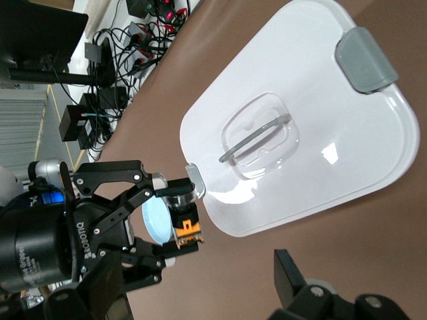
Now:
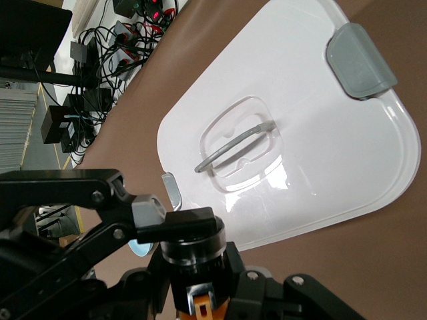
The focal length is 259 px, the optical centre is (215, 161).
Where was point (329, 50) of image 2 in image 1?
[338, 51]
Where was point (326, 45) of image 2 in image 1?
[335, 46]
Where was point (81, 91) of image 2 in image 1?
[97, 90]
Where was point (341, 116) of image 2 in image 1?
[349, 108]
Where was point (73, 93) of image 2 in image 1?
[90, 92]
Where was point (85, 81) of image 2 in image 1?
[100, 80]
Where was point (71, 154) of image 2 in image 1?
[89, 150]
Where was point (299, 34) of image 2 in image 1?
[311, 37]
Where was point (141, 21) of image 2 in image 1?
[154, 20]
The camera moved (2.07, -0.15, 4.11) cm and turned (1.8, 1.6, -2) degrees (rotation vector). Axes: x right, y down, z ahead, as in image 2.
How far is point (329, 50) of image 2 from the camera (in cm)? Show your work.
Match in image 1: (338, 51)
Lens distortion: small
Without the rotation = (338, 51) rotated by (-1.8, -1.6, 2) degrees = (331, 66)
Disparity in y = 66 − 50 = 16 px
Pixels from centre = 66 − 161 = -95 px
Depth = (focal length × move down − pixels from centre × move ahead) ÷ disparity = (259 × (-0.15) − (-95) × 4.11) ÷ 16 = (-38.85 − (-390.45)) ÷ 16 = 351.6 ÷ 16 = 22.0 cm
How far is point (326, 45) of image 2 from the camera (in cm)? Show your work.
Match in image 1: (335, 46)
Lens distortion: small
Without the rotation = (335, 46) rotated by (-1.8, -1.6, 2) degrees = (329, 61)
Disparity in y = 61 − 45 = 16 px
Pixels from centre = 61 − 161 = -100 px
Depth = (focal length × move down − pixels from centre × move ahead) ÷ disparity = (259 × (-0.15) − (-100) × 4.11) ÷ 16 = (-38.85 − (-411)) ÷ 16 = 372.15 ÷ 16 = 23.3 cm
